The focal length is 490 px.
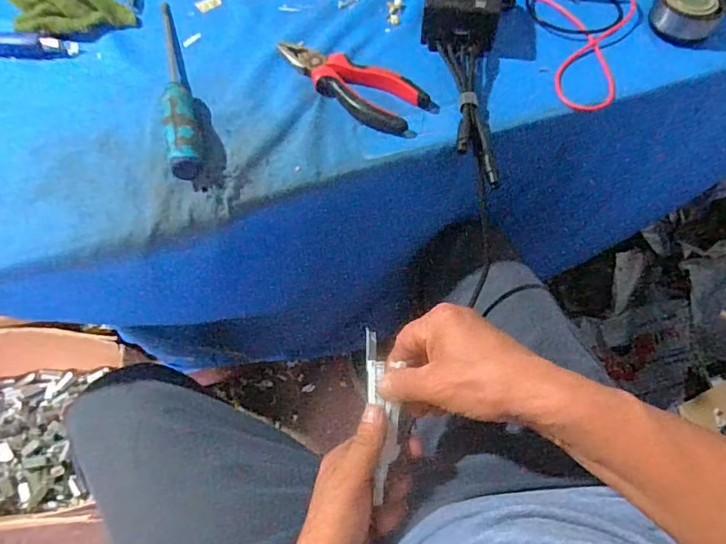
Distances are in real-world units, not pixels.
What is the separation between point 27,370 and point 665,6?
119.1 centimetres

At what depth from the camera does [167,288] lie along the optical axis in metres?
0.52

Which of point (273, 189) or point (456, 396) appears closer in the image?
point (456, 396)

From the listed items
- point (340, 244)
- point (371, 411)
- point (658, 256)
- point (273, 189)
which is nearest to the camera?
point (371, 411)

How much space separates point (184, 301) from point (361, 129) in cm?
26.6

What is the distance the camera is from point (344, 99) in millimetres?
458

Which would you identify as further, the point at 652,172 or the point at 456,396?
the point at 652,172

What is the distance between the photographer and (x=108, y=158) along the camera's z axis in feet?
1.46

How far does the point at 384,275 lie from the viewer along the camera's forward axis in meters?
0.71

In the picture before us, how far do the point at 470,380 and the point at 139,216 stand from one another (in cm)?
29.6

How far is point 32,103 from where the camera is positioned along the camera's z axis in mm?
480

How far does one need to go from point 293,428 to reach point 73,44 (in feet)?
2.40

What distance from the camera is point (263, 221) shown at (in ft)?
1.88

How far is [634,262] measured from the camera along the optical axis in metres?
0.91

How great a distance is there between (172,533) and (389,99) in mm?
412

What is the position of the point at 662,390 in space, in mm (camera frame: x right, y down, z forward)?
(569, 225, 899)

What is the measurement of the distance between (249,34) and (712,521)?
556 millimetres

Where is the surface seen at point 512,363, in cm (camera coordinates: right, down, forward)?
(9.6, 5.8, 30.8)

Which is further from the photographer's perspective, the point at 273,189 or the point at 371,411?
the point at 273,189

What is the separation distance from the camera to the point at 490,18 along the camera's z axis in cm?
46.1

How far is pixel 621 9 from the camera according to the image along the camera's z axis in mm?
512

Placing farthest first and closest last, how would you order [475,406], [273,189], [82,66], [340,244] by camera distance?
1. [340,244]
2. [82,66]
3. [273,189]
4. [475,406]

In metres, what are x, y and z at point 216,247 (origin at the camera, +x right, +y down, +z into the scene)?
(-0.157, -0.026, 0.542)
